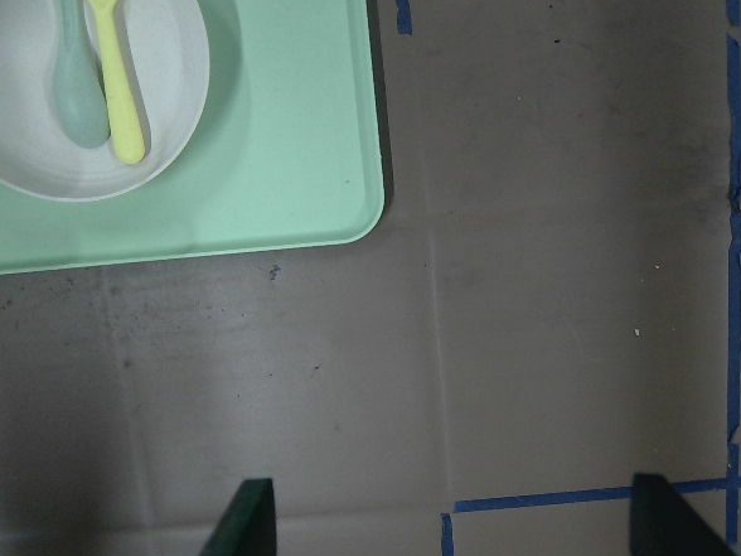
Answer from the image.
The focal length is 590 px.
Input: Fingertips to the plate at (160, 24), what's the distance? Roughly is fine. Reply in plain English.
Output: It's 0.40 m.
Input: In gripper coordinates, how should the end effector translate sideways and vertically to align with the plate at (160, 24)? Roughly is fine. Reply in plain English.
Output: You'd move 0.19 m left and 0.21 m up.
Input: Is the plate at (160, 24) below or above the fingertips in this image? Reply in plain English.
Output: The plate at (160, 24) appears above the fingertips in the image.
